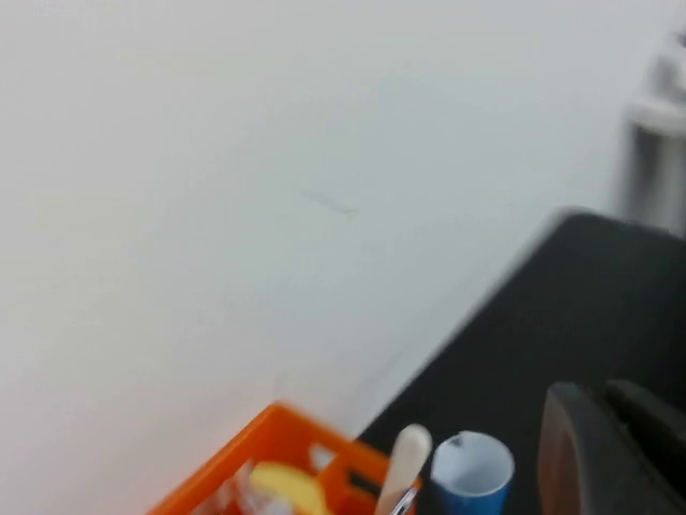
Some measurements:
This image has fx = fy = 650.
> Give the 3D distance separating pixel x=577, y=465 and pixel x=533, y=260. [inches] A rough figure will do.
32
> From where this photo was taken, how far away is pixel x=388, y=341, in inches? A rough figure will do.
25
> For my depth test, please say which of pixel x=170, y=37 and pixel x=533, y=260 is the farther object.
pixel x=533, y=260
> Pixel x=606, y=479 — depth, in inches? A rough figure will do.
3
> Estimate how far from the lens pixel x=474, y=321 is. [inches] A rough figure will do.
31
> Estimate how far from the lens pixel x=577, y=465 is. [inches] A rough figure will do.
3
